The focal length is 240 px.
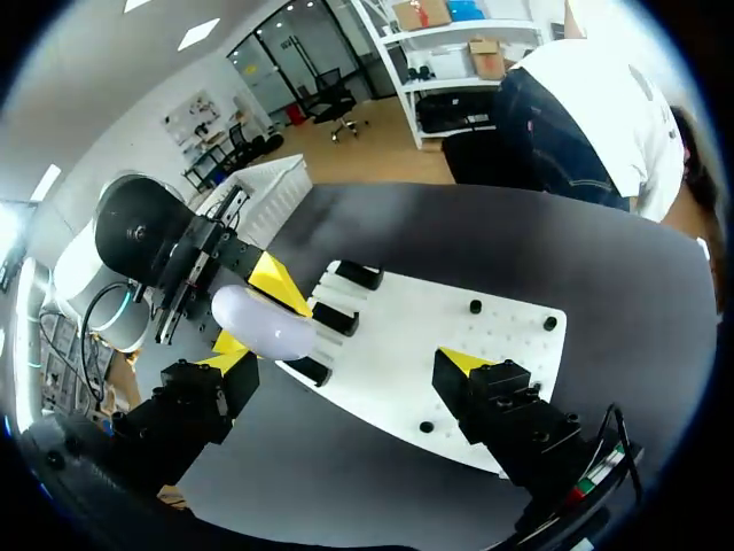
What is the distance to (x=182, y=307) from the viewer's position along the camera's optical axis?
141mm

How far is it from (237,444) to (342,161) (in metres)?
2.393

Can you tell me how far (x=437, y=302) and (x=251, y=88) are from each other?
17.082 feet

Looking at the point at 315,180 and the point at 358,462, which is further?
the point at 315,180

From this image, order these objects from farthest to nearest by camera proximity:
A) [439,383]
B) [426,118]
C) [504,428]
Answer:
1. [426,118]
2. [439,383]
3. [504,428]

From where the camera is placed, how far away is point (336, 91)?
223.1 centimetres

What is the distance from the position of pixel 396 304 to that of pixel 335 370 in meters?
0.096

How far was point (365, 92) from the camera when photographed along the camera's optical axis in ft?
10.354

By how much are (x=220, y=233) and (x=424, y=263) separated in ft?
0.727

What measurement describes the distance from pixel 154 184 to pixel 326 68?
4278mm

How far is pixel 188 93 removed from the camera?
263.4cm

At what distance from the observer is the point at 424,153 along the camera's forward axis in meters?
1.775

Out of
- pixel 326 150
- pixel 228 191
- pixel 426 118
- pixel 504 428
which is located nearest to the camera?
pixel 504 428

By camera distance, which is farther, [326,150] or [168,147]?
[168,147]

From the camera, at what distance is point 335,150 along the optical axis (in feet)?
8.111

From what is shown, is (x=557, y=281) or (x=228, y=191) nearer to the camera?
(x=557, y=281)

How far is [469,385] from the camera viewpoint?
0.072 meters

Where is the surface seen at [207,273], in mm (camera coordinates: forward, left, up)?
(164, 113, -5)

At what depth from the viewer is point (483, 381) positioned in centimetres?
6.5

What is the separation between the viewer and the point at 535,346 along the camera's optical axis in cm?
16.8

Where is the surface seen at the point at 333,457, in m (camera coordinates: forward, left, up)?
(0.187, 0.020, -0.189)

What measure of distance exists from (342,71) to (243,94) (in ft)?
6.510

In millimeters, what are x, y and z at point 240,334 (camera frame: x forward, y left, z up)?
(102, 53, -31)
